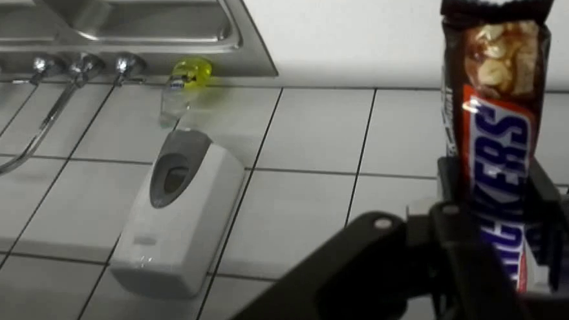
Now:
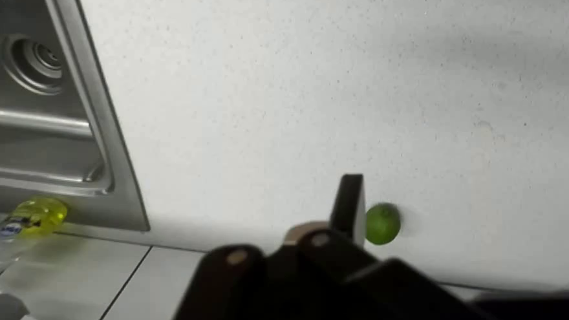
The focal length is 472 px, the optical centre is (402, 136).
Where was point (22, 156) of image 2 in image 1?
[163, 25]
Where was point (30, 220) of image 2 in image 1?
[188, 76]
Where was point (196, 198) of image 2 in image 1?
[310, 42]
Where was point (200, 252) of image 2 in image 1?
[323, 88]
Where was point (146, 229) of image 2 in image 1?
[275, 74]
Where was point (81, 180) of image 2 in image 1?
[216, 39]
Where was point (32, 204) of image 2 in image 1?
[184, 64]
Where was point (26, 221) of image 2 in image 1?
[185, 77]
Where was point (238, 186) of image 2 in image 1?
[344, 26]
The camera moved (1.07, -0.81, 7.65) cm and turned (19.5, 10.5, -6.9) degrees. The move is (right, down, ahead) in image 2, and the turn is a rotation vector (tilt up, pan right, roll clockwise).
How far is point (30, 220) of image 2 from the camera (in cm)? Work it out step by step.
Match in image 1: (188, 76)
Lens distortion: small
With the camera's turn undone = (188, 76) rotated by (-19.5, -10.5, 6.9) degrees = (71, 207)
Shift in x = 71 - 30 = 41 px
Pixels from centre = 71 - 402 = -331 px
Depth = (focal length * move right - pixels from centre * move ahead) / shift = (472 * 1.07 - (-331) * 7.65) / 41 = (505.04 - (-2532.15)) / 41 = 3037.19 / 41 = 74.1 cm
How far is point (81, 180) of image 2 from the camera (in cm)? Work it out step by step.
Match in image 1: (216, 39)
Lens distortion: small
With the camera's turn undone = (216, 39) rotated by (-19.5, -10.5, 6.9) degrees = (116, 171)
Shift in x = 116 - 81 = 35 px
Pixels from centre = 116 - 402 = -286 px
Depth = (focal length * move right - pixels from centre * move ahead) / shift = (472 * 1.07 - (-286) * 7.65) / 35 = (505.04 - (-2187.9)) / 35 = 2692.94 / 35 = 76.9 cm
